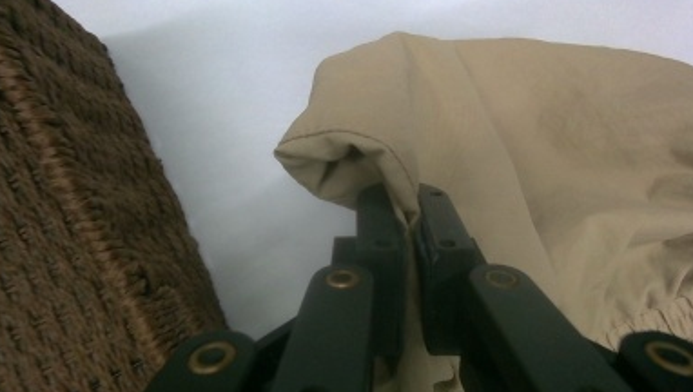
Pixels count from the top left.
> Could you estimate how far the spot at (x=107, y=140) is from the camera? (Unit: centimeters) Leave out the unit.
17.7
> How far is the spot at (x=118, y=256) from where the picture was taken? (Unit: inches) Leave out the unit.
5.4
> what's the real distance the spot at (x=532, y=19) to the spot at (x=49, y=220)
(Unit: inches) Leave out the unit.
13.5
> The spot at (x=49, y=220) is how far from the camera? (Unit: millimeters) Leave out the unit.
231
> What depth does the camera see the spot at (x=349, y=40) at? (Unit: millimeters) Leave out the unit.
263
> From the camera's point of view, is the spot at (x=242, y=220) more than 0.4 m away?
No.
